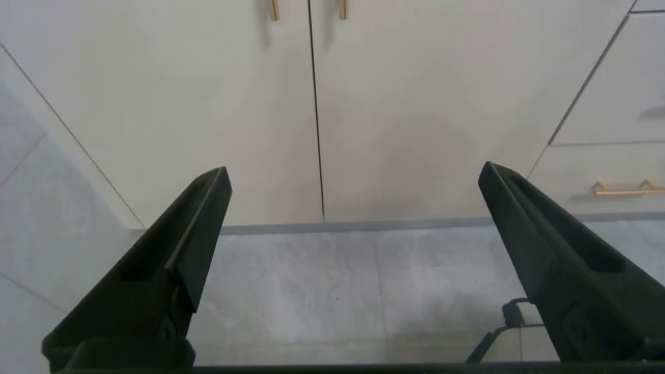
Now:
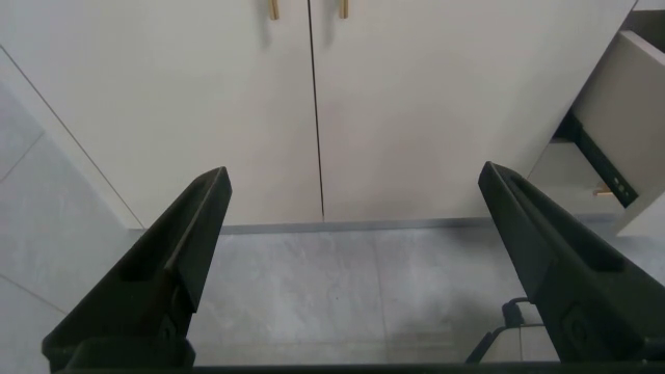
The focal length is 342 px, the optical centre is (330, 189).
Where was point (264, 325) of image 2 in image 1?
[265, 325]
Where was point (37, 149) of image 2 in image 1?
[39, 150]
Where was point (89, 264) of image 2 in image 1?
[91, 265]
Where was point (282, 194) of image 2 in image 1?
[282, 195]
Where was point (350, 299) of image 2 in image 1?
[351, 299]
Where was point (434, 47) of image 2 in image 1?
[434, 48]
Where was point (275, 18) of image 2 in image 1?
[276, 19]
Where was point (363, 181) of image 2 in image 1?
[363, 181]
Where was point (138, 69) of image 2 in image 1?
[139, 70]
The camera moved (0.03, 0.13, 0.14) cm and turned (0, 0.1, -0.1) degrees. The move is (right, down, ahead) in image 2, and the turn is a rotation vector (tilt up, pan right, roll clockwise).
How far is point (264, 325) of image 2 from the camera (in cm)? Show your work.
Same point in image 1: (265, 325)
Lens distortion: small
Without the rotation = (265, 325) rotated by (0, -0.1, 0.1) degrees = (264, 325)
Shift in x = 264 - 264 = 0 px, too small to triangulate
Depth: about 69.0 cm
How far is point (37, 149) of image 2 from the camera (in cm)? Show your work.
Same point in image 1: (39, 150)
Lens distortion: small
Without the rotation = (39, 150) rotated by (0, -0.1, 0.1) degrees = (38, 149)
Shift in x = 38 - 37 = 1 px, too small to triangulate
Depth: about 51.0 cm
